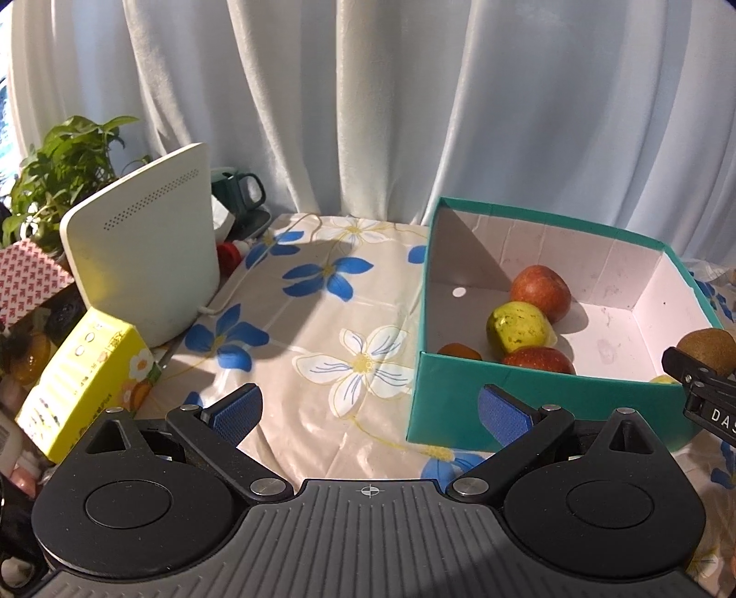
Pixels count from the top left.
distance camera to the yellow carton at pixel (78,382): 20 cm
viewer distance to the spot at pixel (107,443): 7 cm
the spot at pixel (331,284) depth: 39 cm
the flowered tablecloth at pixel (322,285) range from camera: 39 cm
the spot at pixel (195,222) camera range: 34 cm
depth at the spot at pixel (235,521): 5 cm
